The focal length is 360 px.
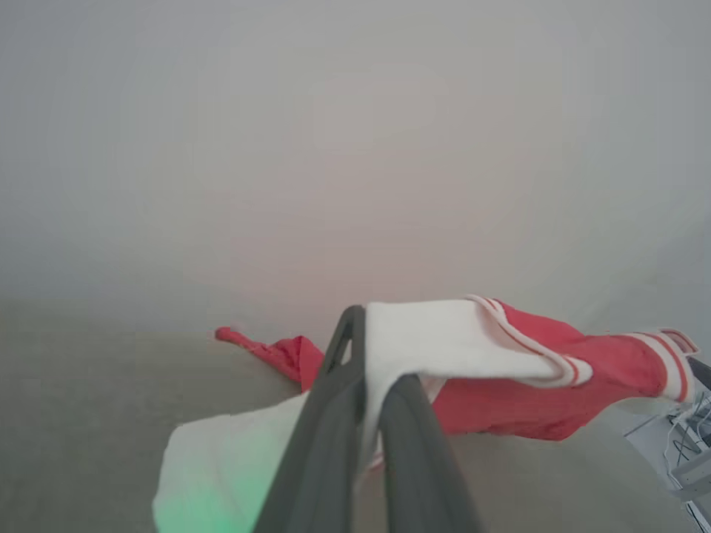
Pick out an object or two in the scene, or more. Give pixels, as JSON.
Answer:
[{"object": "white sleeve", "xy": [432, 341]}]

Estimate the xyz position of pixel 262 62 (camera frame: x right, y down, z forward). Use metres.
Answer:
(-0.081, -0.178, 0.326)

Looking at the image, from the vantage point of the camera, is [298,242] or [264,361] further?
[298,242]

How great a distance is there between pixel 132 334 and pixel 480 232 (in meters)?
0.397

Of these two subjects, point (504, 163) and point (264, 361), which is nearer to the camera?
point (264, 361)

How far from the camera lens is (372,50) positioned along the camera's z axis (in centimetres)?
33.1

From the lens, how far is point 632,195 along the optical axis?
1.590 feet

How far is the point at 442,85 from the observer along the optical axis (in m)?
0.358

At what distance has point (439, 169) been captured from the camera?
411mm

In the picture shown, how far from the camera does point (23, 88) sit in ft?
1.016

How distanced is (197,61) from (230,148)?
76mm

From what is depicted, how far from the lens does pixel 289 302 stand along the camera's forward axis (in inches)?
19.18

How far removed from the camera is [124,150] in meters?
0.351

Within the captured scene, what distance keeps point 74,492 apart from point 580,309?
683 mm

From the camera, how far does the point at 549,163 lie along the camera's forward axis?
431 millimetres

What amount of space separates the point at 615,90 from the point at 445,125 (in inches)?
7.94

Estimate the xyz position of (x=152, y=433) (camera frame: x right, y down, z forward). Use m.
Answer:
(-0.120, 0.099, 0.213)
